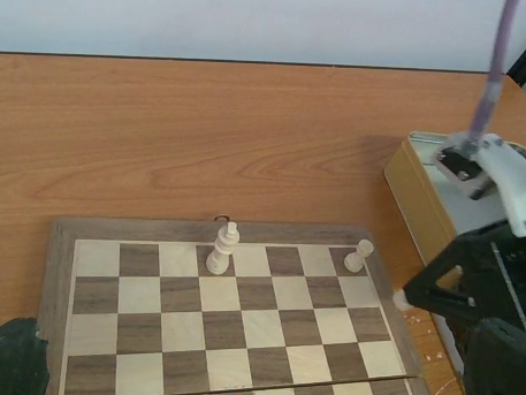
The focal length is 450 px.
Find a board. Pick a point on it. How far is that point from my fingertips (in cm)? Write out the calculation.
Where the fingertips would meet: at (256, 349), depth ≈ 9.5 cm
Board: at (280, 356), depth ≈ 33.1 cm
Ahead = object depth − fingertip depth = 33.1 − 9.5 = 23.6 cm
Right of the fingertips ≈ 2.1 cm
Down from the fingertips ≈ 9.2 cm
Total distance = √(ahead² + right² + down²) = √(23.6² + 2.1² + 9.2²) = 25.4 cm
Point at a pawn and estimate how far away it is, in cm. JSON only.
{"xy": [364, 249], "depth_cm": 38.2}
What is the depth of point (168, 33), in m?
0.597
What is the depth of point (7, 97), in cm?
46.5
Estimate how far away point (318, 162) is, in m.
0.523
